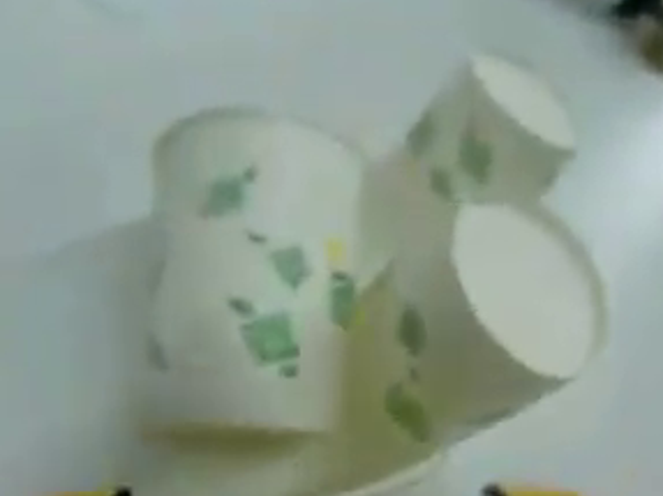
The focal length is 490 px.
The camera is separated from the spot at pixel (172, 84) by 22.1 cm.
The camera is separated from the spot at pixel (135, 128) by 20.0 cm.
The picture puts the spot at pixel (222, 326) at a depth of 11.3 cm.
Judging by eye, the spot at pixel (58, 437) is 13.0 cm from the camera.
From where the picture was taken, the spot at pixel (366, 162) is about 23.2 cm away.
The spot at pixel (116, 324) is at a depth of 15.6 cm.
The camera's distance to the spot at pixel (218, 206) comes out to 12.3 cm.
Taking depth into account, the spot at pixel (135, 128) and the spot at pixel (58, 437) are 13.3 cm apart.
